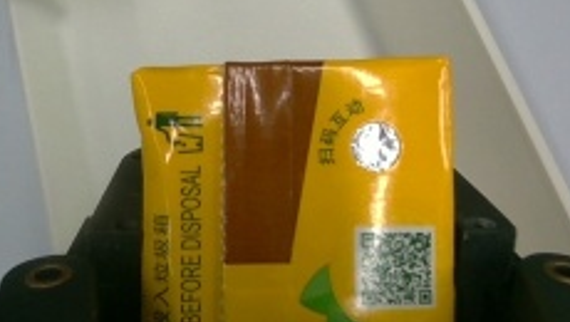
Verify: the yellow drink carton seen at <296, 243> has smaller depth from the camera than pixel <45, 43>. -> Yes
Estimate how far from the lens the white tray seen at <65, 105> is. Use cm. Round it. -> 29 cm
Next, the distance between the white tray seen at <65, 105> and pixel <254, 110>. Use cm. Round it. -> 24 cm
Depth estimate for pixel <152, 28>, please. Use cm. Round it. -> 31 cm
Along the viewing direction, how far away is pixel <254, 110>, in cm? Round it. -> 8 cm
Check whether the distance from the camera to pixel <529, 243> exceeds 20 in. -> No
